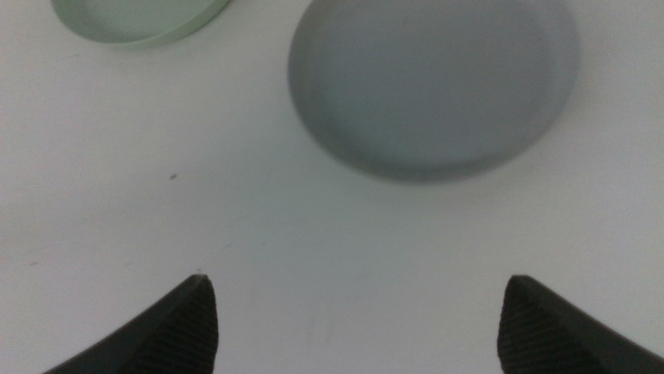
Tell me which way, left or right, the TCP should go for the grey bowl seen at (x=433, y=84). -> right
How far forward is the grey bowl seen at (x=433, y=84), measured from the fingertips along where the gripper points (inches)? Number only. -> 8.6
